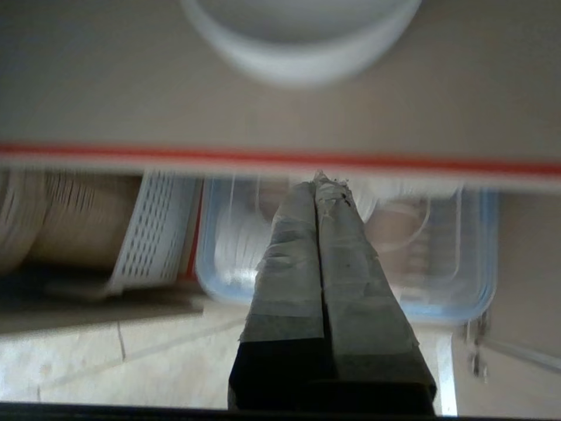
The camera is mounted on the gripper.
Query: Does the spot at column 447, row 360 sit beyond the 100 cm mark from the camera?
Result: nope
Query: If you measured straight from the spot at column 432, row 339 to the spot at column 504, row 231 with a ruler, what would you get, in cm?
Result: approximately 31.5 cm
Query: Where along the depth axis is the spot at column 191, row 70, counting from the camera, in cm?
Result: approximately 23.0 cm
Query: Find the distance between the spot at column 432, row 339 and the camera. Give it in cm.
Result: approximately 63.5 cm
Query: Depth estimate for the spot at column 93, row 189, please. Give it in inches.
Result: approximately 16.9 in
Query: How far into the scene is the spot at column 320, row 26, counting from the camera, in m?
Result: approximately 0.210 m
